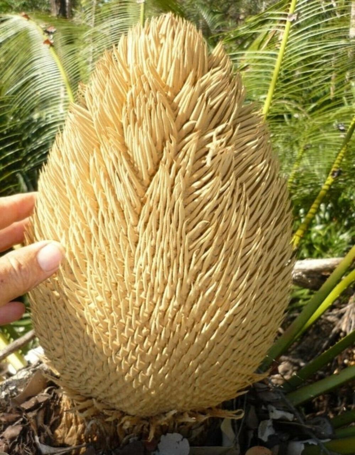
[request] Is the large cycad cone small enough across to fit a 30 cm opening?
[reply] yep
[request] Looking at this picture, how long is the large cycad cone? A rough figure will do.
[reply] The length of the large cycad cone is about 23 cm.
